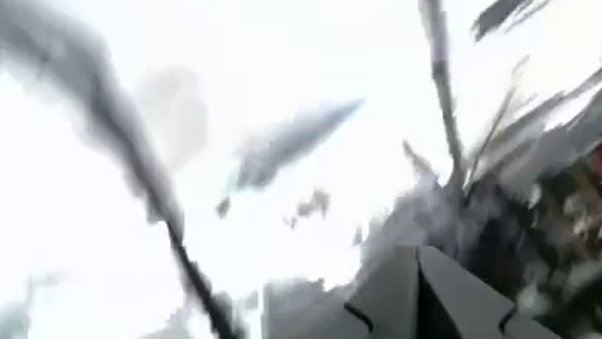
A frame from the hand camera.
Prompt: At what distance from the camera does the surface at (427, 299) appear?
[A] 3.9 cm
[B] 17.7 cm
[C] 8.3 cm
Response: [C]

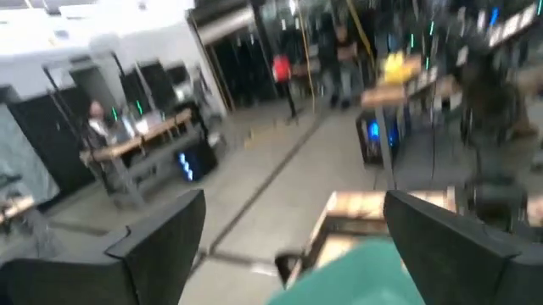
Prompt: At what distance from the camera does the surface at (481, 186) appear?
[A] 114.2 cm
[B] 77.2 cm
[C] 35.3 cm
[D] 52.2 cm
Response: [D]

